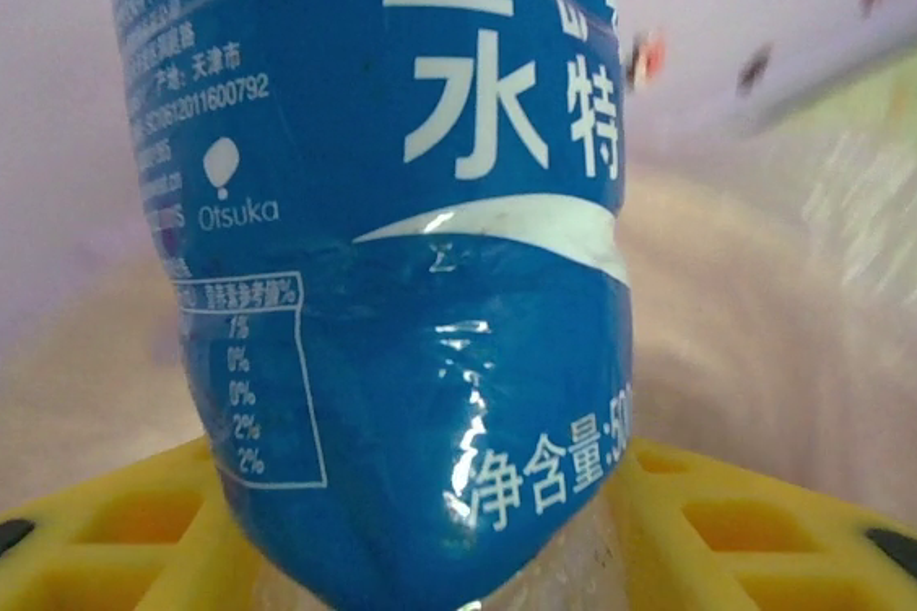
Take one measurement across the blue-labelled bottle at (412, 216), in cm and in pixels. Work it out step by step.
Actual size ≈ 5.0 cm
Edge pixels: (151, 226), (617, 209)
Size in the image = √((617 − 151)² + (226 − 209)²) = 466 px
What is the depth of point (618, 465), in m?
0.075
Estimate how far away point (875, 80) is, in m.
0.559
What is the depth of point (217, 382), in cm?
6.0
